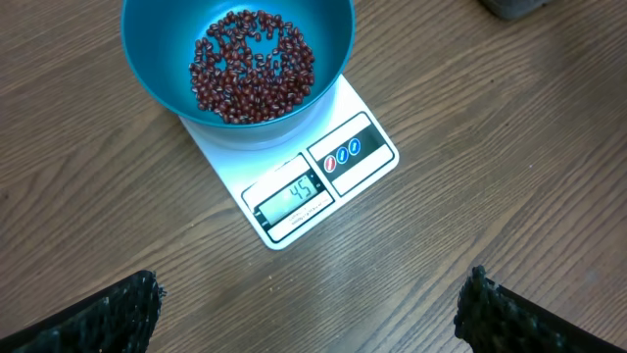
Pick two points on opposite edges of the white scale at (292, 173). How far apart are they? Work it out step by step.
Physical size ≈ 15.2 cm
Edges: (226, 188), (359, 97)
Size in pixels = √((359 − 226)² + (188 − 97)²) = 161 px
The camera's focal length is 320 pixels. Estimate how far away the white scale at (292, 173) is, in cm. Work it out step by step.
Depth = focal length × physical size / size in pixels = 320 × 15.2 / 161 = 30.2 cm
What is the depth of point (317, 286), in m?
0.295
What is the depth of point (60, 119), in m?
0.312
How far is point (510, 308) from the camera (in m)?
0.075
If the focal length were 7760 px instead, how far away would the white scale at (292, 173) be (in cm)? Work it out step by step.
Depth = focal length × physical size / size in pixels = 7760 × 15.2 / 161 = 732.6 cm
